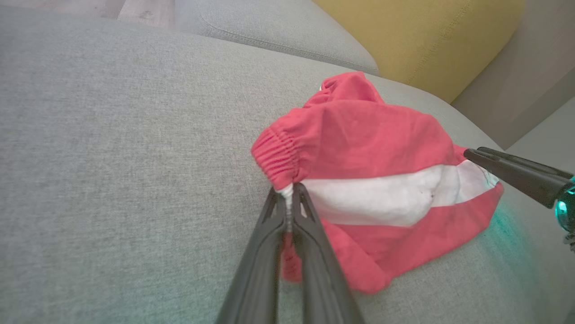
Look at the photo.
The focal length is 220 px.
**Range to point x=118, y=265 in inches? Roughly is fine. Answer in JSON.**
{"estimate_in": 4}

**Estimate the distance from the camera to point x=89, y=51. [inches] Roughly is fine. Answer in JSON.**
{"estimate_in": 7}

**Which one is more in the foreground, point x=340, y=51 or point x=270, y=249? Answer in JSON.**
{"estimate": "point x=270, y=249"}

**From point x=340, y=51, how far is point x=118, y=265 in inches? Roughly is fine. Answer in JSON.**
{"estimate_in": 26}

**Hey, which is nearer the camera, point x=126, y=283 or point x=330, y=58? Answer in JSON.**
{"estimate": "point x=126, y=283"}

**what is distance of point x=366, y=62 to the camera
[inches] Roughly is fine. Answer in JSON.**
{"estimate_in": 25}

